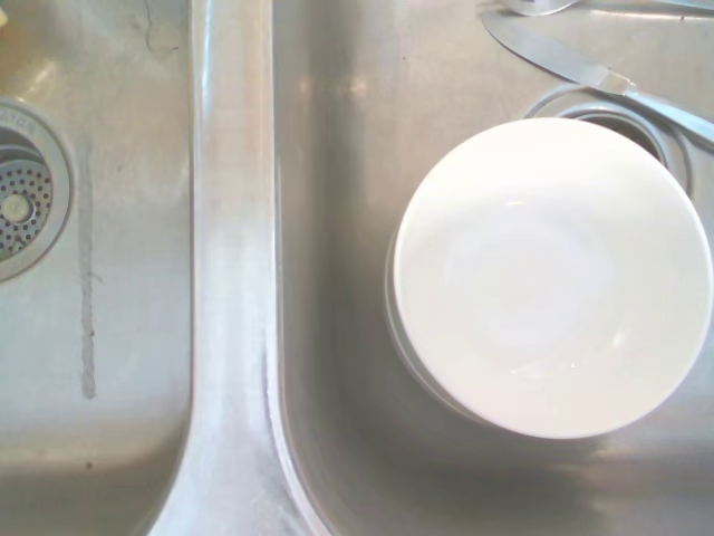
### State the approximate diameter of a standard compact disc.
About 12 centimetres

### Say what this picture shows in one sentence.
The picture shows a two-basin kitchen sink with white round dishes and some cutlery in the right-hand basin.

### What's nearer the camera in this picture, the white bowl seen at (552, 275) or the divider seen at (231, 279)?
The divider

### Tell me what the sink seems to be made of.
Stainless steel

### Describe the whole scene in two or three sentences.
A double-basin metal sink is seen from above, with a raised divider between its two sides. Stacked white dishes sit in the right basin, partly covering the drain, with a knife and parts of other shiny metal items near the top. The left basin has a drain with a perforated strainer and a dark streak on its surface.

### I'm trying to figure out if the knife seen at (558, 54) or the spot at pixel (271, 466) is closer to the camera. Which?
The spot at pixel (271, 466)

